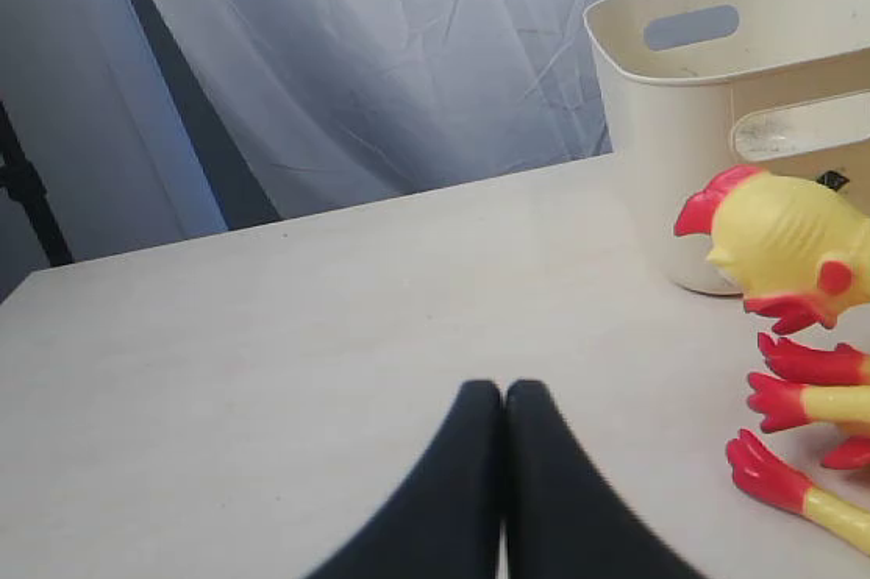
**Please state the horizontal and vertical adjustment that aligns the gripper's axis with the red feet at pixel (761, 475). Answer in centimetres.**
right 10.8 / down 13.7

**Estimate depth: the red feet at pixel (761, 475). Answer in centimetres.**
32.2

